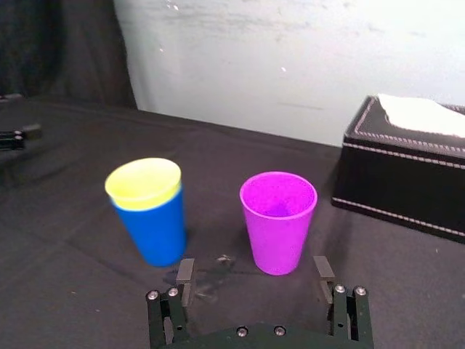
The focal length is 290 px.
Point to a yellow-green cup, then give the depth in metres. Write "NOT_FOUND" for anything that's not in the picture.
x=143, y=182, 0.282 metres
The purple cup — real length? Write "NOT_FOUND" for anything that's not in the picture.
approx. 0.092 metres
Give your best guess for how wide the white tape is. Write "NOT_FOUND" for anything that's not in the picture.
NOT_FOUND
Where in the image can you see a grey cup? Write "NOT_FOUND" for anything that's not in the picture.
NOT_FOUND
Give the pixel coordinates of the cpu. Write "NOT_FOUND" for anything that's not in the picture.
NOT_FOUND
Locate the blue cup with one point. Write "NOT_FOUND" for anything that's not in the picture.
x=156, y=229
